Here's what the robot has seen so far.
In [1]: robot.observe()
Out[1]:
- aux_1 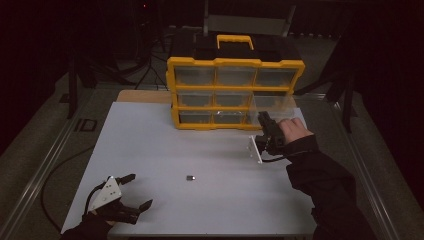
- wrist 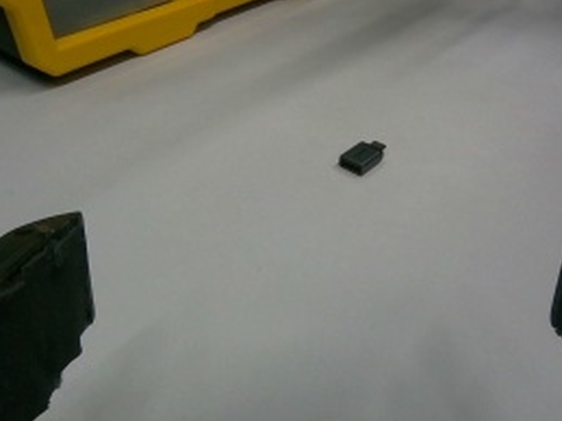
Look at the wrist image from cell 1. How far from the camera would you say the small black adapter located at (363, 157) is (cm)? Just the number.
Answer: 23.6
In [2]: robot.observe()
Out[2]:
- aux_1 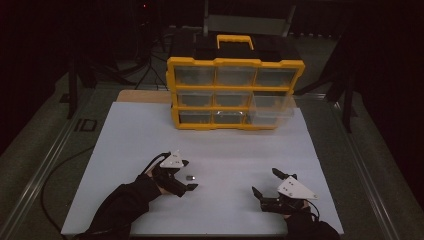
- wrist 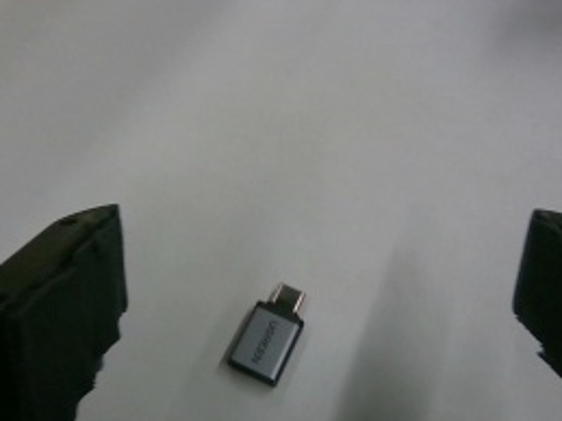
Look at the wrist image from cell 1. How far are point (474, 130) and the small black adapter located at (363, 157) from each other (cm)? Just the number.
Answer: 7.7
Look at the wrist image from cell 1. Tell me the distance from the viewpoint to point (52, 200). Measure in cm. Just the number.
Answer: 21.9
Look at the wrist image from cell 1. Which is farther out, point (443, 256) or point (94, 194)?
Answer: point (94, 194)
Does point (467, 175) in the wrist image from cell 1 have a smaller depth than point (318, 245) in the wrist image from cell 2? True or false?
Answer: false
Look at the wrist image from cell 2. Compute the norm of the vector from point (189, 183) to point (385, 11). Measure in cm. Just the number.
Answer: 13.0
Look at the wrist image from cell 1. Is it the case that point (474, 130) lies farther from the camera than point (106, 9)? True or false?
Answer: false
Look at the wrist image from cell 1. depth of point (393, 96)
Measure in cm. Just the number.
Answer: 29.6
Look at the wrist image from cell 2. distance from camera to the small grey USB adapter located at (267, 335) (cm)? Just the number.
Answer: 12.4
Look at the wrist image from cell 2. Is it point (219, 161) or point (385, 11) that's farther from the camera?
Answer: point (385, 11)
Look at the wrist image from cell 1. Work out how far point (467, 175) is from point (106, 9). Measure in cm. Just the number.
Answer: 25.8
